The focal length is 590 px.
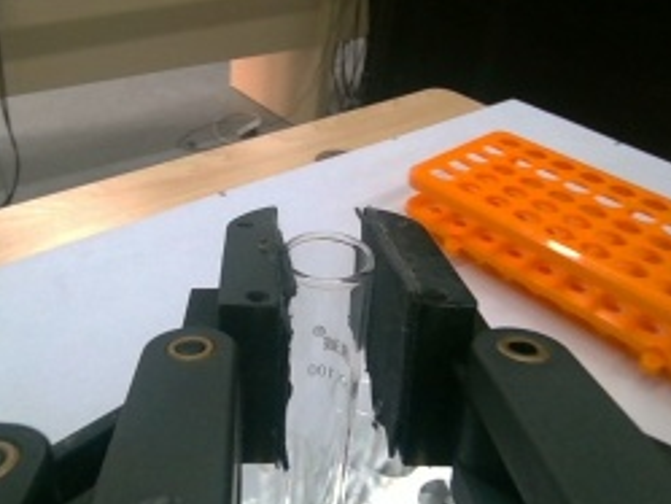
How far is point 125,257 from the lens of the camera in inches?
15.21

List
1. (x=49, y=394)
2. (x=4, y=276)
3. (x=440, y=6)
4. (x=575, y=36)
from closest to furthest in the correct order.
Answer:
(x=49, y=394)
(x=4, y=276)
(x=575, y=36)
(x=440, y=6)

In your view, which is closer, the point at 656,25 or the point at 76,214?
the point at 76,214

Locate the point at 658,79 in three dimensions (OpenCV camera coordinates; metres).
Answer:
(0.583, -0.315, 1.143)

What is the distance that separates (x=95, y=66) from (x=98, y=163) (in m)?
0.349

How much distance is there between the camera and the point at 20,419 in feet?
0.896

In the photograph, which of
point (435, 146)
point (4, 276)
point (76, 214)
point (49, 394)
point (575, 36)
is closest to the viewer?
point (49, 394)

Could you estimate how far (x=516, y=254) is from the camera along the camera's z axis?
1.340 ft

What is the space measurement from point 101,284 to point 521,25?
123.6 cm

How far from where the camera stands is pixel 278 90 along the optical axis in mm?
2114

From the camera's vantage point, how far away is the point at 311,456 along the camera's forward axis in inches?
3.82

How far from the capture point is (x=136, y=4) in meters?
1.478

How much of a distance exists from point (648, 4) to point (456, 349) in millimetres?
1263

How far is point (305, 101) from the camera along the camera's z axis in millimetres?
2015

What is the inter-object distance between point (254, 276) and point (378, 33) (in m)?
1.532

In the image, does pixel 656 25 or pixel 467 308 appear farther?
pixel 656 25

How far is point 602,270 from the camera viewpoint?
1.169ft

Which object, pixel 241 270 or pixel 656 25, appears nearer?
pixel 241 270

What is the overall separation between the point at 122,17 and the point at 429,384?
163.0 centimetres

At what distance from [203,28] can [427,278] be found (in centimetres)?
172.7

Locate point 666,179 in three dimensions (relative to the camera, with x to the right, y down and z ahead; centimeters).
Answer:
(29.5, -6.6, 56.5)

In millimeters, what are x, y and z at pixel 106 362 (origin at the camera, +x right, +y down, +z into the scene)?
(-127, 61, 311)

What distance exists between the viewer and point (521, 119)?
0.649 meters
